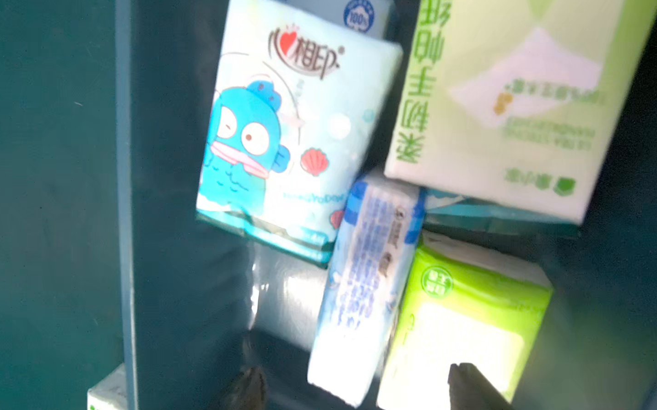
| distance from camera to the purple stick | Not visible. |
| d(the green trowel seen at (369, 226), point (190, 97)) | Not visible. |
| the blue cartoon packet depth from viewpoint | 100 millimeters. |
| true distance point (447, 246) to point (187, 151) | 106 millimeters. |
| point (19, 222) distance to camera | 234 millimeters. |
